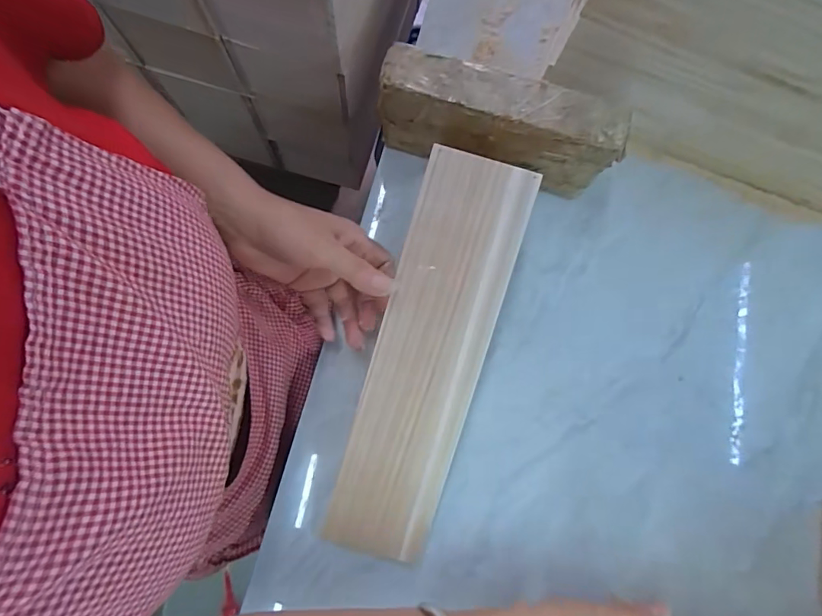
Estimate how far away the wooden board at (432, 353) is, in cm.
37.7
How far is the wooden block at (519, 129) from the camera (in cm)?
42.8
